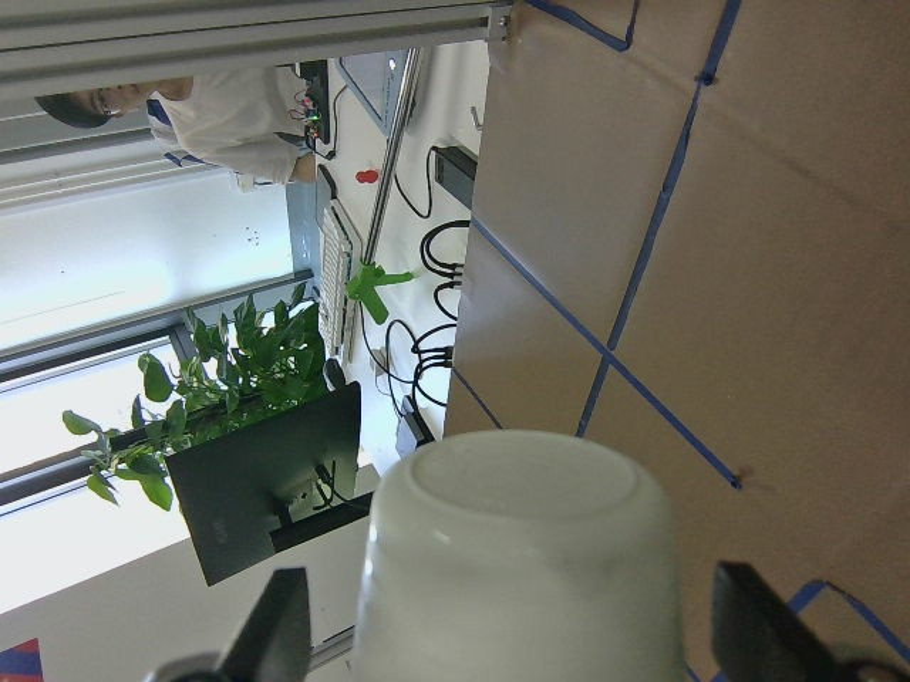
<question>I need to know whether the white cup is less than 1.3 inches from the hand's fingertips. Yes or no?</question>
<answer>No</answer>
